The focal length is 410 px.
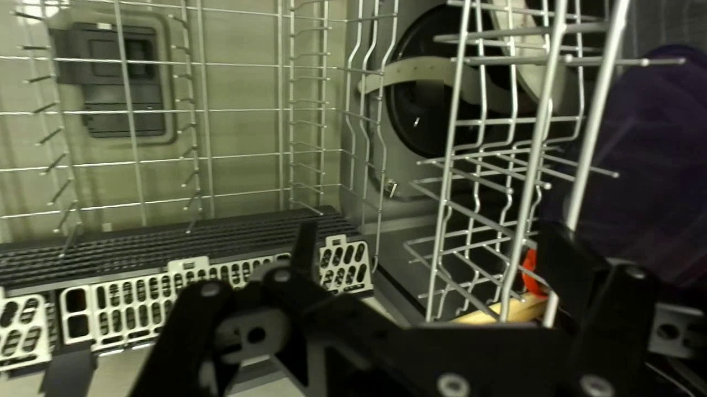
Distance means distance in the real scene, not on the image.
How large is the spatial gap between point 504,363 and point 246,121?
23.79 inches

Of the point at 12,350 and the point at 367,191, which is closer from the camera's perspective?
the point at 12,350

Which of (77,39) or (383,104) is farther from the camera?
(383,104)

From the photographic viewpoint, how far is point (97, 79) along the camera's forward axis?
0.533 meters

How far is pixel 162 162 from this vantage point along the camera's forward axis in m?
0.600

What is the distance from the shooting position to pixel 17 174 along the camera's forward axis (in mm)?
530

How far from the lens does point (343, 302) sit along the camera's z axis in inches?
3.77

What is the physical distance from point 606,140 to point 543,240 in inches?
8.50

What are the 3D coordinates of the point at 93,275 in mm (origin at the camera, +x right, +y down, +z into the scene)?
(-273, 80, 420)

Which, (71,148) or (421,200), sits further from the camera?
(421,200)

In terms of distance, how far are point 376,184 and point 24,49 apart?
542 mm

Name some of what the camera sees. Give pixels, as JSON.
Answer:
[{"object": "yellow-handled utensil", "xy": [497, 309]}]

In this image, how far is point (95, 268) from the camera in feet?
1.442

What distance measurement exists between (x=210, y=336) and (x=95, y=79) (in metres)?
0.571

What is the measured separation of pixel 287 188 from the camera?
68.8 centimetres

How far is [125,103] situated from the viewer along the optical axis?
1.821 feet

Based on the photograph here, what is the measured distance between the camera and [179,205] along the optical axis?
62.8cm

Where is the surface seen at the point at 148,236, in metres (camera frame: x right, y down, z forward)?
(-0.270, 0.048, 0.527)
